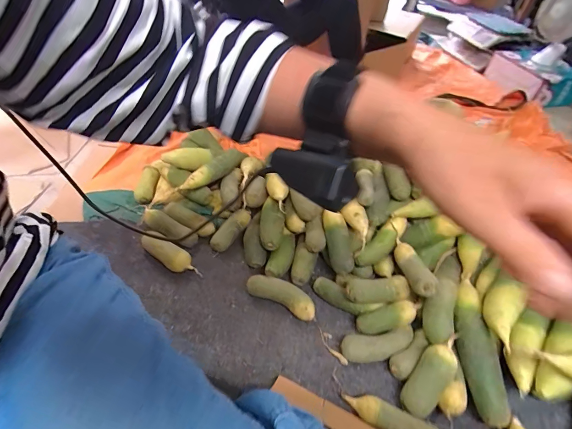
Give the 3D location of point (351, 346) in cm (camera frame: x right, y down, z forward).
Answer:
(12.4, 24.9, 62.4)

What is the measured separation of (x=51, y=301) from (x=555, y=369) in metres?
0.684

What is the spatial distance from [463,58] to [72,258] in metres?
2.320

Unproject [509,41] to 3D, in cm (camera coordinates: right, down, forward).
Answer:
(128.9, -99.3, 190.0)

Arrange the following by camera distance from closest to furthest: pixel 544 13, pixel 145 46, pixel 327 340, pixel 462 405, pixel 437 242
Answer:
pixel 145 46
pixel 462 405
pixel 327 340
pixel 437 242
pixel 544 13

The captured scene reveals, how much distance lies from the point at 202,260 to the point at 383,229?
1.386 feet

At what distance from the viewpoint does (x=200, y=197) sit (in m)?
0.825

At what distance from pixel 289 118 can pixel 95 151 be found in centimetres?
99.6

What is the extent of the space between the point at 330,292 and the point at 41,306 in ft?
1.762

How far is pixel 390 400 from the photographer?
575 mm

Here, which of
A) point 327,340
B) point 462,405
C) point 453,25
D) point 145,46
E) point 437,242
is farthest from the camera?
point 453,25

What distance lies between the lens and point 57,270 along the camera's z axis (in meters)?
0.316

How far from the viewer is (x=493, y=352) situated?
58.3 centimetres

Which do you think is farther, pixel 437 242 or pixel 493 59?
pixel 493 59

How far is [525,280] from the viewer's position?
0.561 ft

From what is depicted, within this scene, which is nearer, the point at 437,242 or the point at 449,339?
the point at 449,339

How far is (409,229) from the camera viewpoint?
772 millimetres

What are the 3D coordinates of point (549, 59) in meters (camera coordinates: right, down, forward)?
(1.331, -0.782, 1.668)

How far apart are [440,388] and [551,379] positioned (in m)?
0.166

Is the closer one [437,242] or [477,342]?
[477,342]

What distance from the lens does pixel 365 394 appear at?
57.6cm

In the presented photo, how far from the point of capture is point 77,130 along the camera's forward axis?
26.4cm

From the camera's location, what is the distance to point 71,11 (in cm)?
19.8
